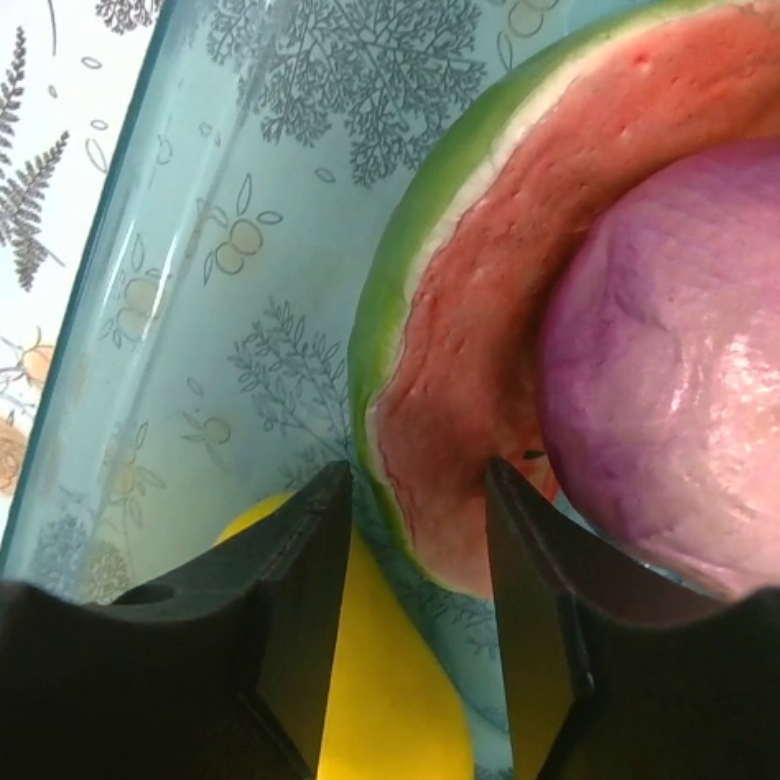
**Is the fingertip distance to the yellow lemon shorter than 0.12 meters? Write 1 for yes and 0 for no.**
1

